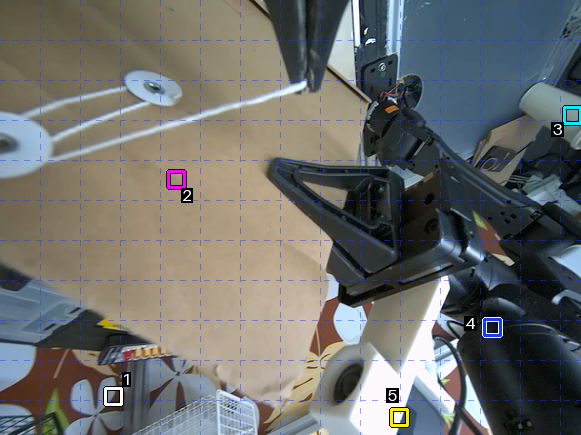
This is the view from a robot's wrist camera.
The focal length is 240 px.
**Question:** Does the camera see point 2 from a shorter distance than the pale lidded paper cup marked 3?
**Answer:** yes

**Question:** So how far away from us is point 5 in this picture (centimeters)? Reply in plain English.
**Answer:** 8.9 cm or so.

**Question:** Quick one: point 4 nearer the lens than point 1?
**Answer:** yes

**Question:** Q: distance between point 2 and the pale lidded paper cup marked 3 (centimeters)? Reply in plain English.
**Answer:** Straight line: 83.2 cm.

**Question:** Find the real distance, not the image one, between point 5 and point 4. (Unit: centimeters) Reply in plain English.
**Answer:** They're about 9.9 cm apart.

